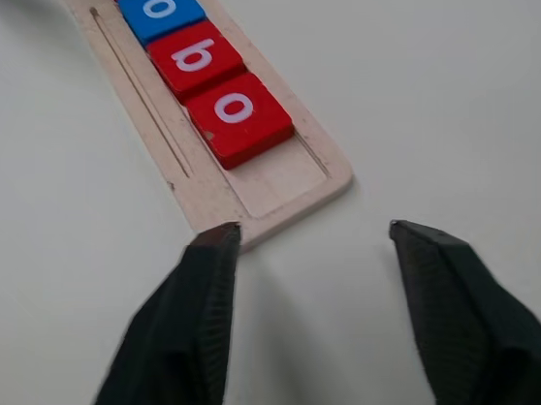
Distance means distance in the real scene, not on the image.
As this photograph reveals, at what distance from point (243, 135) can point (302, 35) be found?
0.211ft

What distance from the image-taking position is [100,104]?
0.154 metres

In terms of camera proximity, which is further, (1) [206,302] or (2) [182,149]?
(2) [182,149]

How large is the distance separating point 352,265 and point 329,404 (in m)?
0.041

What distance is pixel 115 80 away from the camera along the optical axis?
0.508 feet

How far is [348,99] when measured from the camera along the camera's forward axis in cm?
15.2

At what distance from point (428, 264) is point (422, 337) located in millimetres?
18

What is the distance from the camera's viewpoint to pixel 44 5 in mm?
177

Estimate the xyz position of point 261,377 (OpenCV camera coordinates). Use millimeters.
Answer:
(-3, 50, 109)

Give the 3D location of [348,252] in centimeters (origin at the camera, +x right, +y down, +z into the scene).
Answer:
(2.6, 1.6, 12.6)

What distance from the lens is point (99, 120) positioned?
0.150m

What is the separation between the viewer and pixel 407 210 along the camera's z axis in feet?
0.432

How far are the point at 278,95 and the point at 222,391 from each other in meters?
0.106

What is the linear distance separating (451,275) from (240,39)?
0.432 feet

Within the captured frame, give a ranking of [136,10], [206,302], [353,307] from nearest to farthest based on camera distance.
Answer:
1. [206,302]
2. [353,307]
3. [136,10]

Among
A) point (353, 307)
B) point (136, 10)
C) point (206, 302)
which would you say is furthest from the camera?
point (136, 10)

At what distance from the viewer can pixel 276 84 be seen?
150 millimetres

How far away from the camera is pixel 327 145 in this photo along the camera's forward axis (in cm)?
13.7

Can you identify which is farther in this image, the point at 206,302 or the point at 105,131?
the point at 105,131

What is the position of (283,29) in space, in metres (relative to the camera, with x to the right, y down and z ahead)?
(0.006, -0.077, 0.168)

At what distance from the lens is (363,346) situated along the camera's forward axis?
11.2cm

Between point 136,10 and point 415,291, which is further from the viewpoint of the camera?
point 136,10
